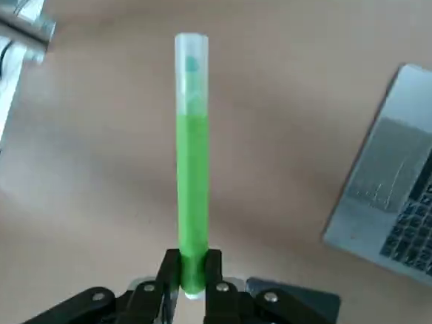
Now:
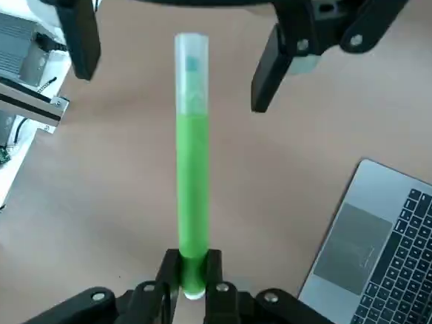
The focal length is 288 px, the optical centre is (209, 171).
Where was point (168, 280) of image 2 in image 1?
on the gripper
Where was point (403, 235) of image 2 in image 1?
out of view
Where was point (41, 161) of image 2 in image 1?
[34, 97]
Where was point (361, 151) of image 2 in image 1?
[401, 55]
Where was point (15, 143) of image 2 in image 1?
[0, 78]
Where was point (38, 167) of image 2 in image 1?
[32, 104]
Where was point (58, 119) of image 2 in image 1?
[46, 44]
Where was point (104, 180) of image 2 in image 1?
[108, 112]
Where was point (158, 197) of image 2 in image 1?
[171, 126]
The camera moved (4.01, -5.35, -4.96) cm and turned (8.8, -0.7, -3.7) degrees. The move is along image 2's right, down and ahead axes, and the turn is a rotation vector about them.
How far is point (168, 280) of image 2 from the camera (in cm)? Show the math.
Match in image 1: it moves with the camera, so can't triangulate
Depth: about 12.0 cm
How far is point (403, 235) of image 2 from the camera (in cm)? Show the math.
Match in image 1: out of view, so can't triangulate
Depth: about 47.8 cm
